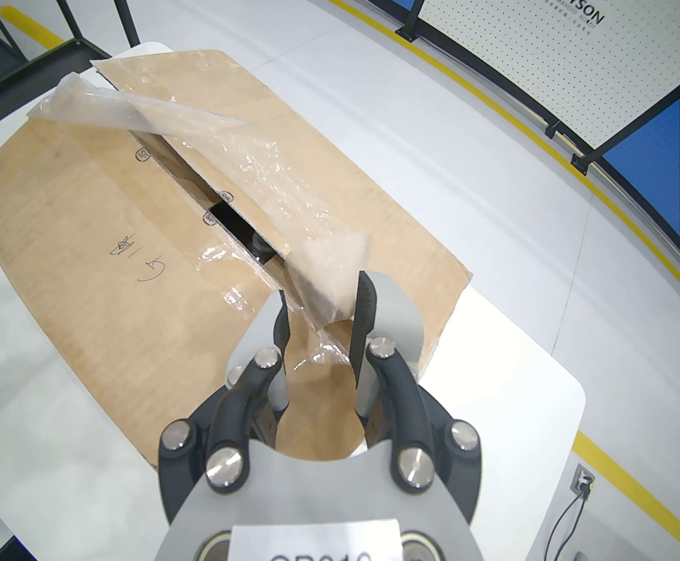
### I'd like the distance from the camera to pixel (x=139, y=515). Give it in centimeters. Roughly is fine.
Pixel (x=139, y=515) sits about 25 centimeters away.

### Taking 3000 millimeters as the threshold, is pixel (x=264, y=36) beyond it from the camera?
No.

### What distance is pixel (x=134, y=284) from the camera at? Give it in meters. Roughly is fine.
Approximately 0.15 meters.

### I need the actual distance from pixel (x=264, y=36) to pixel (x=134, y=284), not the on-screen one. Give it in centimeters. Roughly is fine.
Looks like 189 centimeters.

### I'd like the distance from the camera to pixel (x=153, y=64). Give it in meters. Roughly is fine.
That's 0.20 meters.

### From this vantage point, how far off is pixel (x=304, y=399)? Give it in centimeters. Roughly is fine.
It's roughly 13 centimeters from the lens.

